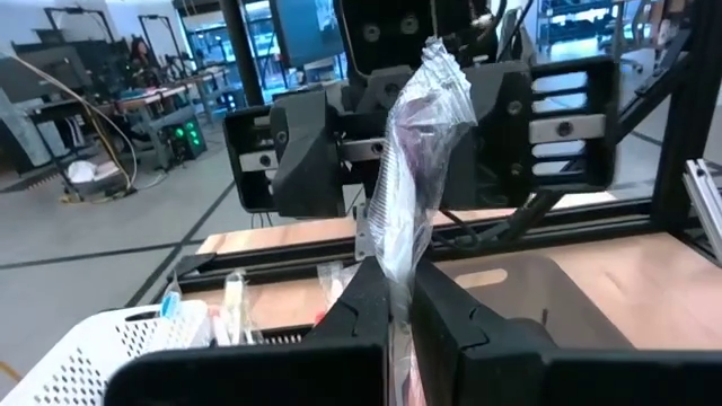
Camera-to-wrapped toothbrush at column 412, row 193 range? 0.10 m
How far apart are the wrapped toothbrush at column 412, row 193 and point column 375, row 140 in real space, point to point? 0.09 m
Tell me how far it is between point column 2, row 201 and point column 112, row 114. 1.84 m
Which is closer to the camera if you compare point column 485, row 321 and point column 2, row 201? point column 485, row 321
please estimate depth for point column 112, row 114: 3.84 m
